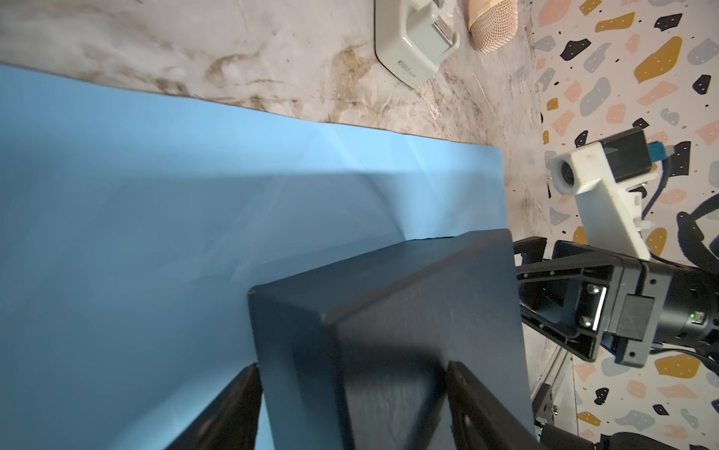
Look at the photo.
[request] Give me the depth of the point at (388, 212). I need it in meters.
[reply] About 0.19m.
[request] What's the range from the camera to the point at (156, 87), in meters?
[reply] About 0.10m.
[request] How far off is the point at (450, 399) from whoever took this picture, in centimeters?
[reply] About 9cm.
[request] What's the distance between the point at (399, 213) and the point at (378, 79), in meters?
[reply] About 0.10m.
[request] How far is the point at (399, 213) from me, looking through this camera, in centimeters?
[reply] About 20cm.
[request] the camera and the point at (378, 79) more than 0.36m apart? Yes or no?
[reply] No.
